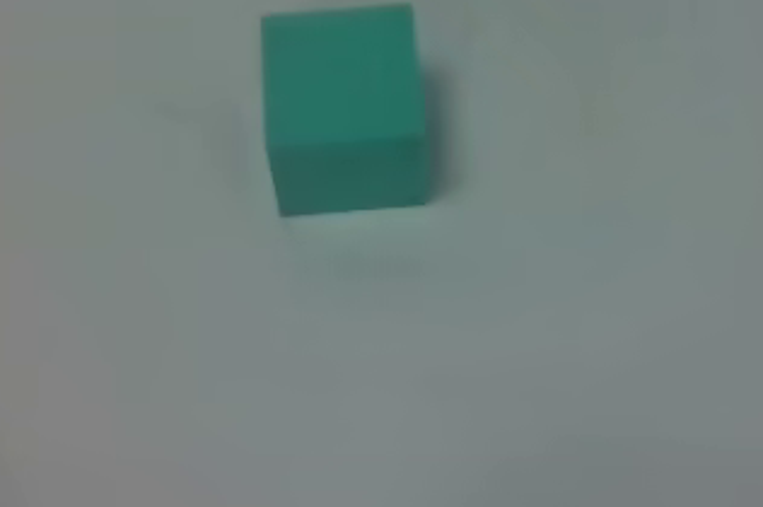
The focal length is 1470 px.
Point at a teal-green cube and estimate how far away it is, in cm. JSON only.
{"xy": [346, 109], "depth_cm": 37.0}
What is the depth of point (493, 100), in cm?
42.1
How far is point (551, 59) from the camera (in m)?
0.43
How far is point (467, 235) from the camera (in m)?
0.40
